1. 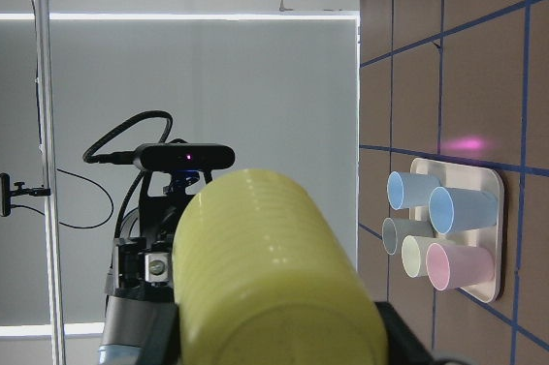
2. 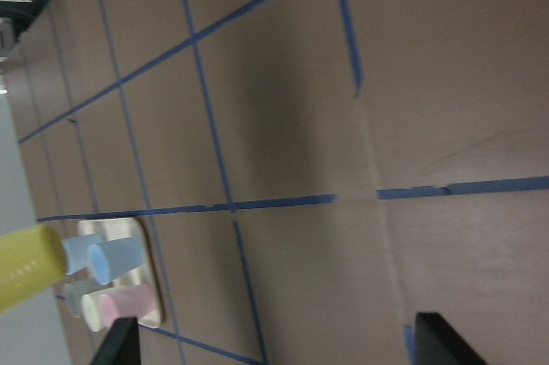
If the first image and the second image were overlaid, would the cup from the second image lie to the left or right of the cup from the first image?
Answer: left
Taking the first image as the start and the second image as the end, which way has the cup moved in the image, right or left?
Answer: left
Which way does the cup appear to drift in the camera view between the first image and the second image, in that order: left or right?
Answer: left
